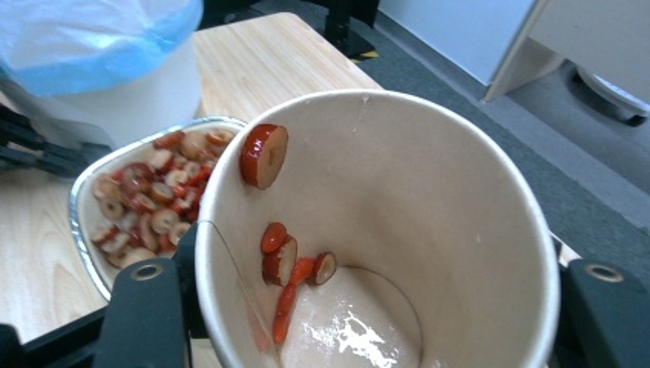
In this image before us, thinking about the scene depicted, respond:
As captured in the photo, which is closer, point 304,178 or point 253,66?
point 304,178

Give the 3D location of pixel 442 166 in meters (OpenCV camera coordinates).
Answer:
(0.037, -0.006, 0.105)

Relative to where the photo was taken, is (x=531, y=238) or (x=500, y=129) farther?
(x=500, y=129)

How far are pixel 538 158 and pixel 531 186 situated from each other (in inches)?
6.67

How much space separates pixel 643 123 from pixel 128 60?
2060mm

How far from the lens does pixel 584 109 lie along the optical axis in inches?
61.26

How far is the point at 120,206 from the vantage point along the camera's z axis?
22.9cm

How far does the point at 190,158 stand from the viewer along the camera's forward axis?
257 mm

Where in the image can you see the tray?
[85,190]

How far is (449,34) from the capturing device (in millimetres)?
1540

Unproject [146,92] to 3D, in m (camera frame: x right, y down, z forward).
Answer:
(-0.181, -0.093, 0.337)

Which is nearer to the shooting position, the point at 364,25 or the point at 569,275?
the point at 569,275

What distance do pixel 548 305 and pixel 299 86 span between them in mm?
494

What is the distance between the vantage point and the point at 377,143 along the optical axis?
11.8 centimetres

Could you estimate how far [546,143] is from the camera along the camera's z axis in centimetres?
138.7

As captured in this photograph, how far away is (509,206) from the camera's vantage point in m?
0.083

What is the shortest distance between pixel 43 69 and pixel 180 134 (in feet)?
0.367

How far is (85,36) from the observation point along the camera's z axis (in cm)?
24.6
